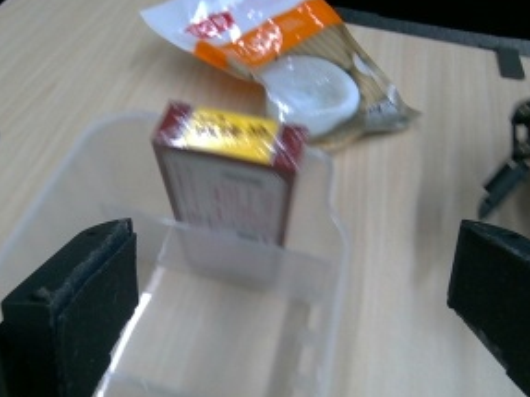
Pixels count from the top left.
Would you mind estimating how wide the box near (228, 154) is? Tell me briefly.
0.056 m or so.
